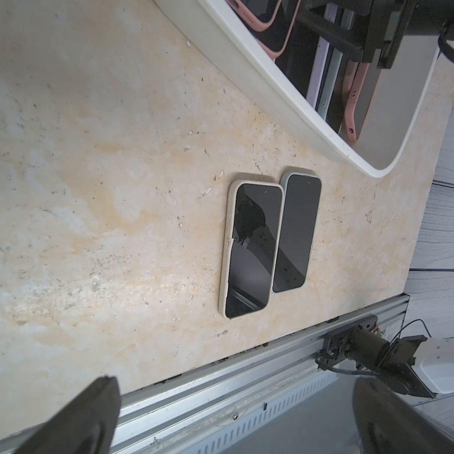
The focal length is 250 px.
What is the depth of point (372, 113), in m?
0.330
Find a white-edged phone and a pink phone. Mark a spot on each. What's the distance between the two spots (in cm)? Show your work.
White-edged phone: pixel (254, 197), depth ≈ 27.5 cm
Pink phone: pixel (256, 16), depth ≈ 21.9 cm
Difference across the image ≈ 13.8 cm
Depth difference = 27.5 - 21.9 = 5.6 cm
Straight-line distance = √(difference across the image² + depth difference²) = √(13.8² + 5.6²) = 14.9 cm
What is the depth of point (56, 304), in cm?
19.4
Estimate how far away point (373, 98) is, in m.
0.333
